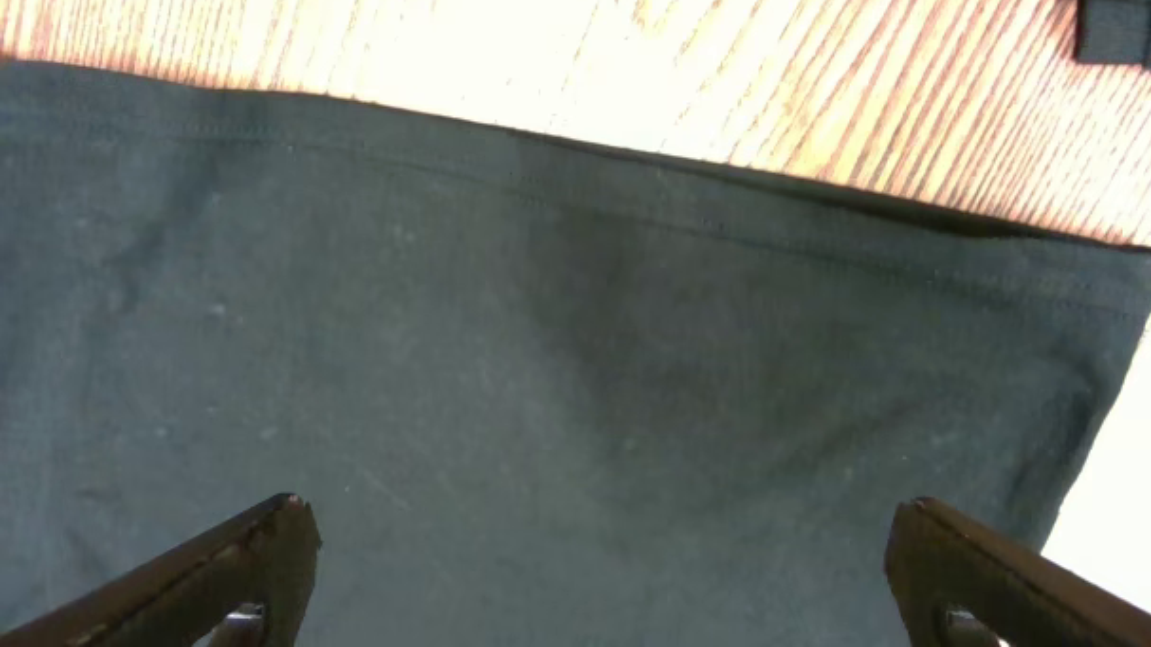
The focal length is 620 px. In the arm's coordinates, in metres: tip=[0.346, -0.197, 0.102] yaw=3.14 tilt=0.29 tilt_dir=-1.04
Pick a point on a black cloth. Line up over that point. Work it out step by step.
Black cloth: at (603, 370)
Spot straight below the gripper: (654, 351)
Gap right in the image ≈ -0.017 m
Gap up in the image ≈ -0.007 m
Image right, in the arm's axes = (cos(yaw), sin(yaw)) = (cos(3.14), sin(3.14)) = (-1.000, 0.002)
Image up, in the arm's axes = (-sin(yaw), cos(yaw)) = (-0.002, -1.000)
Move = gap right × image right + gap up × image up = -0.017 × (-1.000, 0.002) + (-0.007) × (-0.002, -1.000) = (0.017, 0.007) m
Goal = tip + move = (0.346, -0.197) + (0.017, 0.007) = (0.363, -0.190) m
Length of the move = √(0.017² + 0.007²) = 0.018 m
Lined up before moving (within 0.02 m)? 0.018 < 0.02, so yes
